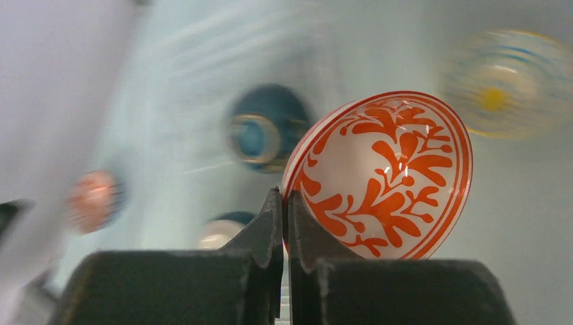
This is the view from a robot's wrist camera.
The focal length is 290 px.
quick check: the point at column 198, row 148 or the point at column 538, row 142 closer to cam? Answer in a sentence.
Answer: Between the point at column 198, row 148 and the point at column 538, row 142, the one that comes first in depth is the point at column 538, row 142.
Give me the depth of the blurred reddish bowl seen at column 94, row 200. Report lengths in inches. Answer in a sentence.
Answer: The camera sees the blurred reddish bowl seen at column 94, row 200 at a depth of 22.2 in.
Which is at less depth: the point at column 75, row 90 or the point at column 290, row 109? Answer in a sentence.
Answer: Between the point at column 75, row 90 and the point at column 290, row 109, the one closer to the camera is the point at column 290, row 109.
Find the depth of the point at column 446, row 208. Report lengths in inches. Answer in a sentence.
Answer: The camera depth at the point at column 446, row 208 is 7.0 in.
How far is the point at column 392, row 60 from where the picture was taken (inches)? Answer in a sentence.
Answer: The z-distance from the camera to the point at column 392, row 60 is 16.6 in.
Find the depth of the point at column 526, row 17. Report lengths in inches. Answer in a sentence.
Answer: The point at column 526, row 17 is at a depth of 14.2 in.
